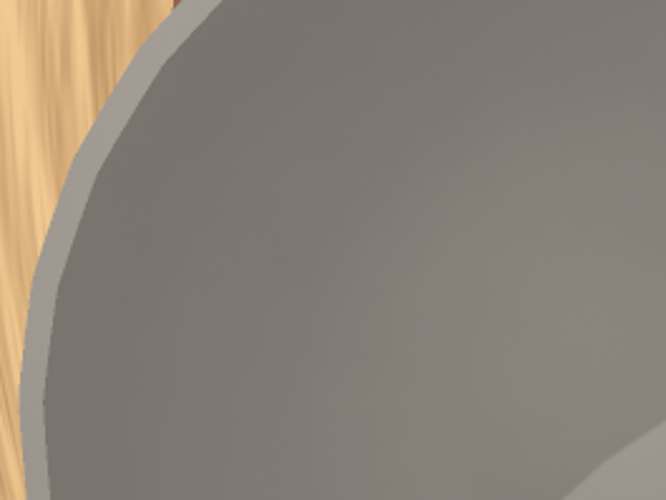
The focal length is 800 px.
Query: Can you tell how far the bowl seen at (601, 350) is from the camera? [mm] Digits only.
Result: 116
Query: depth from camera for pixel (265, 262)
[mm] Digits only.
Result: 105
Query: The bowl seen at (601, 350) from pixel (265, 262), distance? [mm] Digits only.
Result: 52
